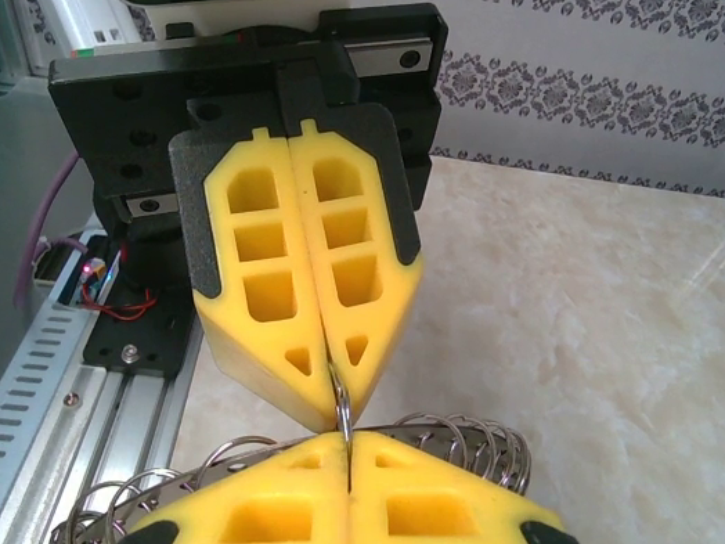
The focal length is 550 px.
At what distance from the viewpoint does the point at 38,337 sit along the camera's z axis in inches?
15.82

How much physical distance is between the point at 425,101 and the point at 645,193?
632mm

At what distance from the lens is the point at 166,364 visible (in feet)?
1.31

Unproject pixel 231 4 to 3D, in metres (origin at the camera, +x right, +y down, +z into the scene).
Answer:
(-0.033, -0.067, 0.134)

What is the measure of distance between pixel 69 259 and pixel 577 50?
60.2 cm

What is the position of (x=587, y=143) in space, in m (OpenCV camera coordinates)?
(0.306, -0.176, 0.741)

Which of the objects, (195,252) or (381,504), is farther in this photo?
(195,252)

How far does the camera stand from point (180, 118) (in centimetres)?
13.6

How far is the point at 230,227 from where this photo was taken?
0.12 meters

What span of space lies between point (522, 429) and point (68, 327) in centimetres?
35.8

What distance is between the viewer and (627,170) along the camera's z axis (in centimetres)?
77.5

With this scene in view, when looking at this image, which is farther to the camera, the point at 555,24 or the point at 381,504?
the point at 555,24

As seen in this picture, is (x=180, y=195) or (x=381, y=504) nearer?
(x=381, y=504)

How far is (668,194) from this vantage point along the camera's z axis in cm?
70.5

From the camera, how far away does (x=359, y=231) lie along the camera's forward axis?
0.13 meters

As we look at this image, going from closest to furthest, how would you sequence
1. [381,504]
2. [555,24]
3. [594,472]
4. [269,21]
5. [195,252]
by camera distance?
[381,504]
[195,252]
[269,21]
[594,472]
[555,24]

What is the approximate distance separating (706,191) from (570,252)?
370mm

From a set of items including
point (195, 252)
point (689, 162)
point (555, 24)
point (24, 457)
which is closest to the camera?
point (195, 252)

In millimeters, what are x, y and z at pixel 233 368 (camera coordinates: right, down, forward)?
(-30, 22, 125)

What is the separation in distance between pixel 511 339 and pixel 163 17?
41.5cm

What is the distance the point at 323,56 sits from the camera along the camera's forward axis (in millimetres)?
135

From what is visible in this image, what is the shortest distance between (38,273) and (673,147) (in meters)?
0.78

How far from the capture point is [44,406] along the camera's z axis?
0.37m
